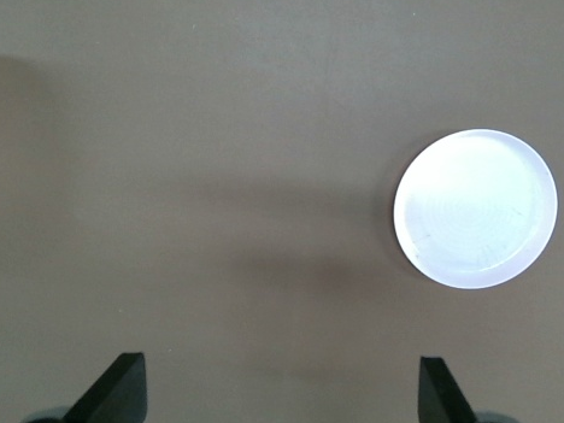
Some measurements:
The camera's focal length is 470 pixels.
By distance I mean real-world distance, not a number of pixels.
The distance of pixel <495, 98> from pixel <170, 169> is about thirty-eight centimetres.
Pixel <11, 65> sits fifty-four centimetres from the camera.
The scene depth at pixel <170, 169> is fifty-five centimetres.
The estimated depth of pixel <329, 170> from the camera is fifty-four centimetres.
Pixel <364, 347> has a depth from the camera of fifty-eight centimetres.
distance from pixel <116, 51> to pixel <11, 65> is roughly twelve centimetres
